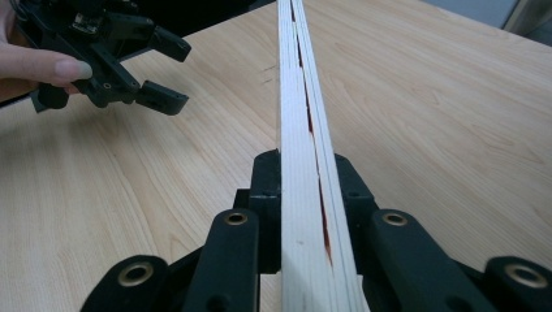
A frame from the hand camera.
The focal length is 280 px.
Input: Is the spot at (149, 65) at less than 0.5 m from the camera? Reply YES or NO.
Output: YES
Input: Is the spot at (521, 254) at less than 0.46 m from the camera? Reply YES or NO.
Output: YES
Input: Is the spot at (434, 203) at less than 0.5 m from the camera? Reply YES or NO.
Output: YES
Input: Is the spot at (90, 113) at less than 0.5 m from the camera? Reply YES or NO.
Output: YES
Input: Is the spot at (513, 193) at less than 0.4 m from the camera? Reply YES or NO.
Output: YES
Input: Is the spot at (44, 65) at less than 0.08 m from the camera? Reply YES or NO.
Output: NO
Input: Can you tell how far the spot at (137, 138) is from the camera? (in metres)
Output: 0.288
